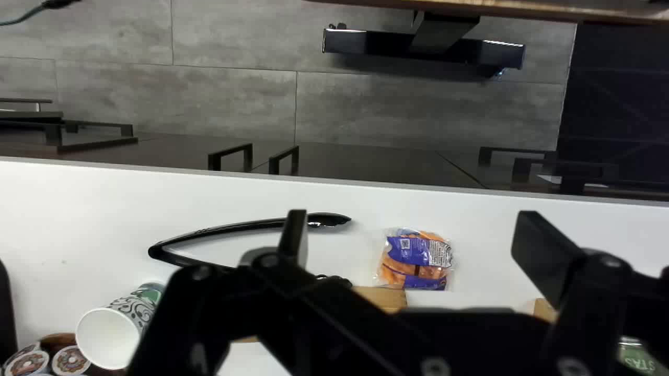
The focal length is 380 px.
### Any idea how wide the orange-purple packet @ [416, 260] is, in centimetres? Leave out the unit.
9.7

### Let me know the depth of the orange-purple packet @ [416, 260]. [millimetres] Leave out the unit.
543

